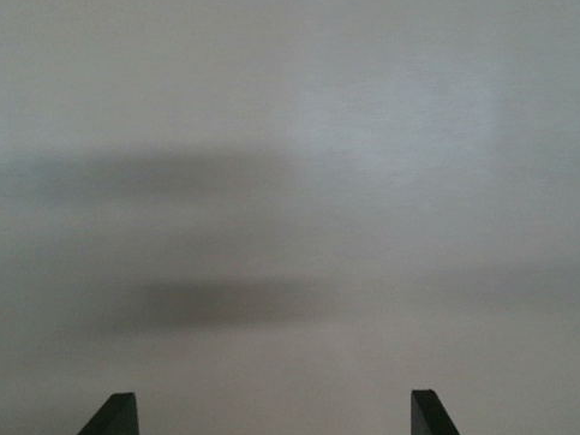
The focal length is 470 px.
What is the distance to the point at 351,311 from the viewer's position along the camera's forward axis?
0.323 m

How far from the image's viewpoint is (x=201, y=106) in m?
0.303

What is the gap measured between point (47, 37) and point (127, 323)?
193mm

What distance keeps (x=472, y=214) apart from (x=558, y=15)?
0.454 feet

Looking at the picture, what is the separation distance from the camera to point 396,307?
1.055ft

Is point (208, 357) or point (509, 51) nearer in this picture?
point (509, 51)

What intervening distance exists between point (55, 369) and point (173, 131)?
18.8 cm

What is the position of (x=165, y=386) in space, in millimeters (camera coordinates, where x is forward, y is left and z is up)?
(331, 89, -121)

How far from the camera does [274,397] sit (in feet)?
1.090

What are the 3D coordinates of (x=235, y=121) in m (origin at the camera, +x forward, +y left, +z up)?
(0.304, 0.035, 0.062)

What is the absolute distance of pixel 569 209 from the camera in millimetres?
311

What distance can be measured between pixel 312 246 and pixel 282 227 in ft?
0.080

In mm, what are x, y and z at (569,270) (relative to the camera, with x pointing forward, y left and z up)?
(317, -197, -38)

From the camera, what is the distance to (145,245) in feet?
1.039

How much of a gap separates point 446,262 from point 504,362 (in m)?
0.088

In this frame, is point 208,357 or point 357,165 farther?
point 208,357

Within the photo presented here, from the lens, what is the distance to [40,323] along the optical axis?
1.067 ft

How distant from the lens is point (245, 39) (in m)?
0.297

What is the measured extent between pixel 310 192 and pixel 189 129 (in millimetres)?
89

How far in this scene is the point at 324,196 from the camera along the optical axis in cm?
31.1
